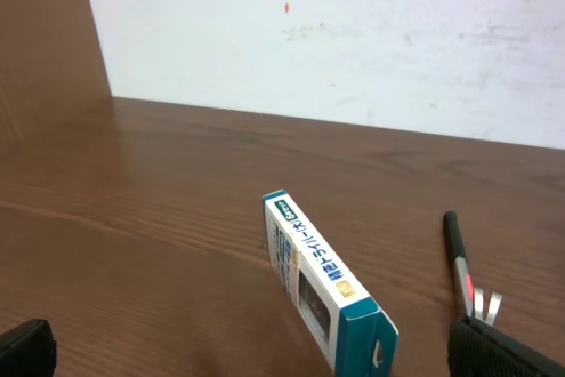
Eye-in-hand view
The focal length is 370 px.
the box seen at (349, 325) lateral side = Right.
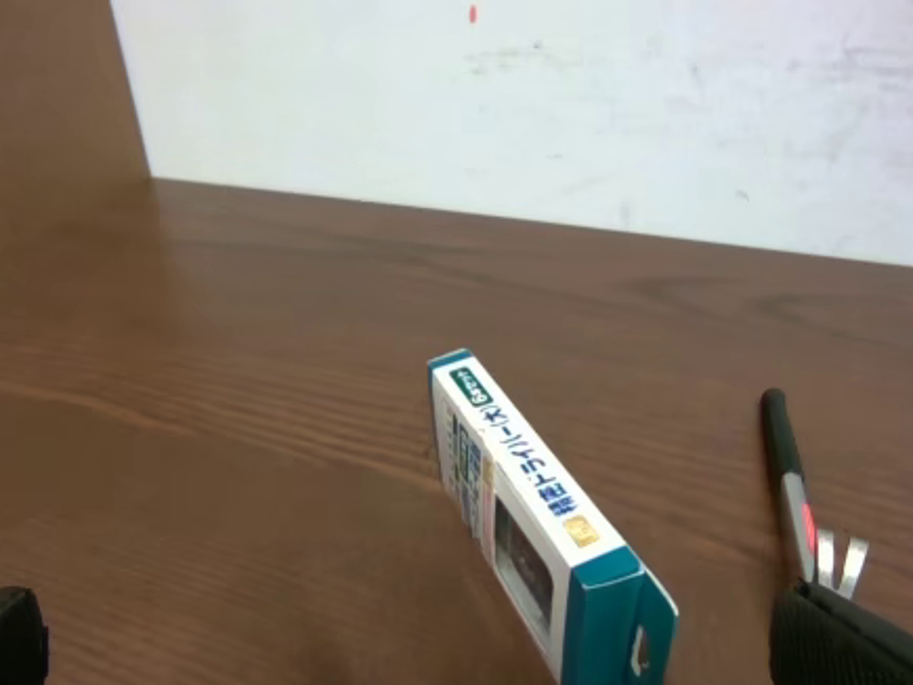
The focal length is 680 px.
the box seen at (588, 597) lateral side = Right.
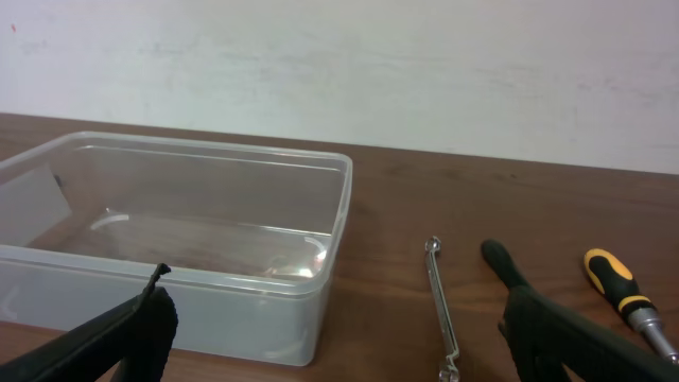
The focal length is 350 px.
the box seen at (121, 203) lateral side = Left.
